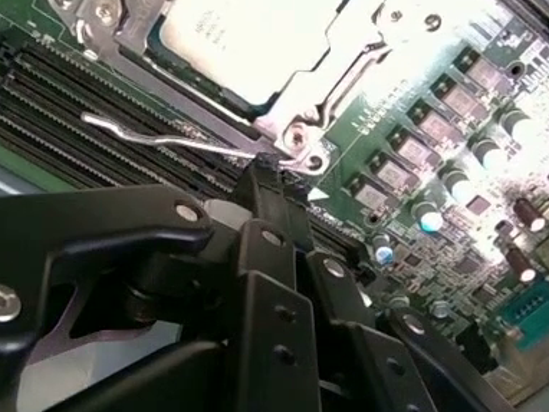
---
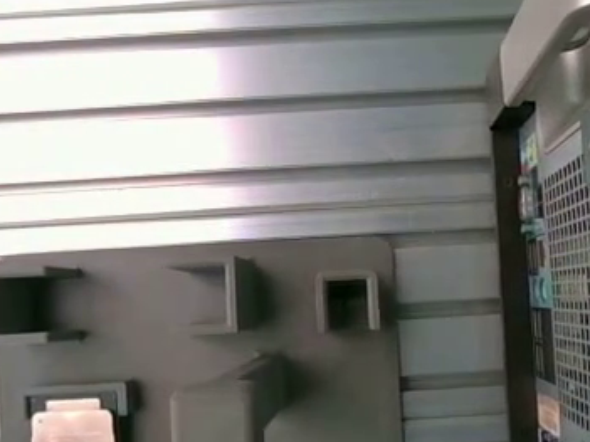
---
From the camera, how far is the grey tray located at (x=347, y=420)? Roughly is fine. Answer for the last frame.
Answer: From the look of it, the grey tray located at (x=347, y=420) is 0.35 metres from the camera.
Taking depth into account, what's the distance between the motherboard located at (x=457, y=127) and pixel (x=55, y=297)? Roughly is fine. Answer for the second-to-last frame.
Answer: distance from the motherboard located at (x=457, y=127) to pixel (x=55, y=297) is roughly 0.15 metres
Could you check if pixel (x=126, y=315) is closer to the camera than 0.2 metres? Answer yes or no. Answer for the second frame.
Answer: no
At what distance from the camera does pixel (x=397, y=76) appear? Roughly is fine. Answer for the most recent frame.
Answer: The camera's distance to pixel (x=397, y=76) comes out to 0.38 metres.
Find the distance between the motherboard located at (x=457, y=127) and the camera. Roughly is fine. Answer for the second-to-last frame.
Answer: Relative to the camera, the motherboard located at (x=457, y=127) sits at a depth of 0.19 metres.
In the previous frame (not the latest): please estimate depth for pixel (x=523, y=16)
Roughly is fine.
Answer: The estimated depth of pixel (x=523, y=16) from the camera is 0.18 metres.
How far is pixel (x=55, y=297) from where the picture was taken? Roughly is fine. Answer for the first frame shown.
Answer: Along the camera's viewing axis, pixel (x=55, y=297) is 0.09 metres out.
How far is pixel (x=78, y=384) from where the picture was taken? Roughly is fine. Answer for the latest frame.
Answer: Pixel (x=78, y=384) appears at a camera distance of 0.37 metres.
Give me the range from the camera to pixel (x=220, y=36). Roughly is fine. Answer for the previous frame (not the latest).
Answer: Measured from the camera, pixel (x=220, y=36) is 0.17 metres away.
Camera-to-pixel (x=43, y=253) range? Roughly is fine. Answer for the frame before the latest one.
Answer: Looking through the camera, pixel (x=43, y=253) is about 0.08 metres away.
